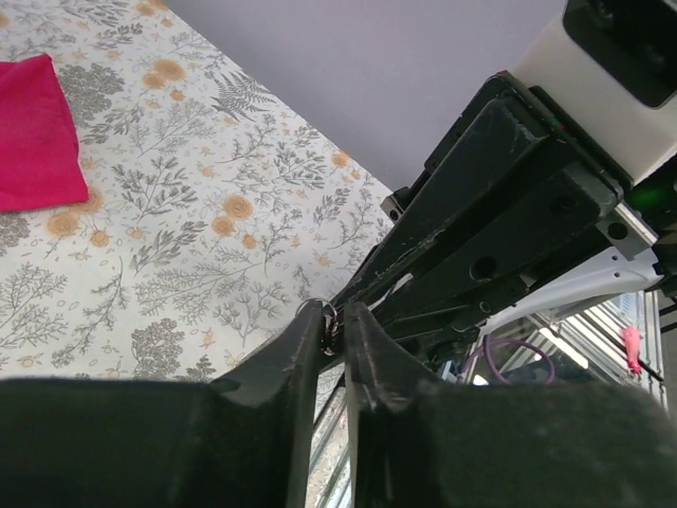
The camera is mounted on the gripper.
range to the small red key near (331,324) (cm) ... 15.8
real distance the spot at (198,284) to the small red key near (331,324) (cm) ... 36.5
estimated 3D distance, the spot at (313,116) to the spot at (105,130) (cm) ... 36.4
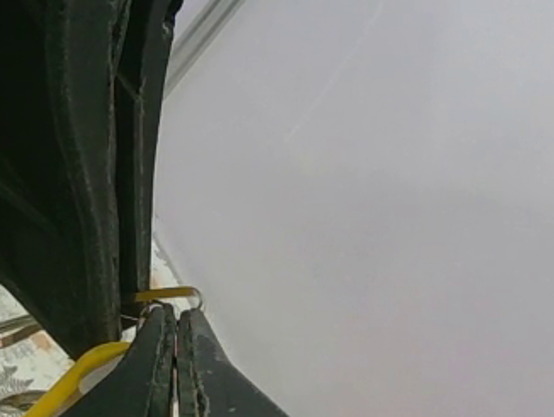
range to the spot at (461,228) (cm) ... 74.5
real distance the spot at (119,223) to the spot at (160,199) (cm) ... 85.7
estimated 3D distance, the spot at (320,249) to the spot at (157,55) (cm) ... 69.7
